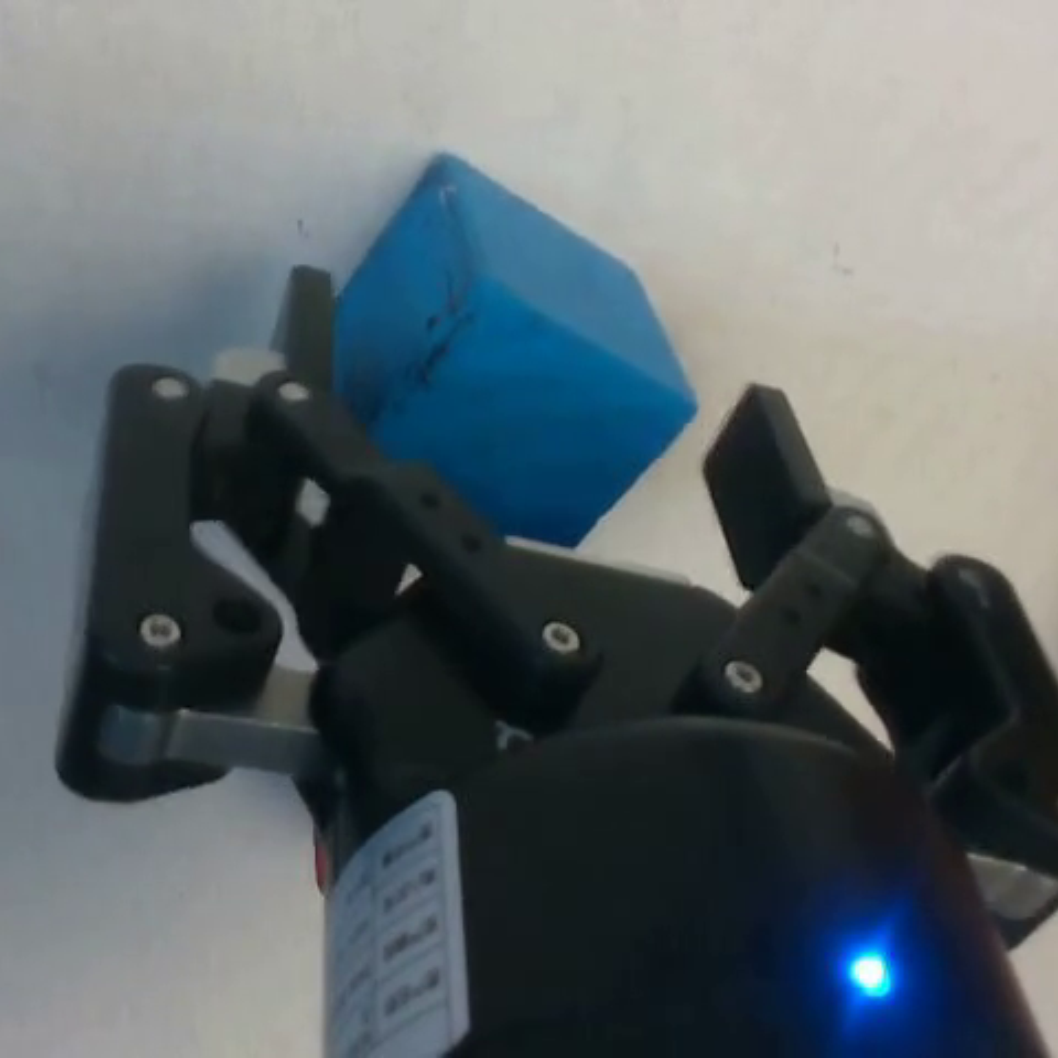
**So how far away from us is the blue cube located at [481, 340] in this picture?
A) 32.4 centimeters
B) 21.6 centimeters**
B

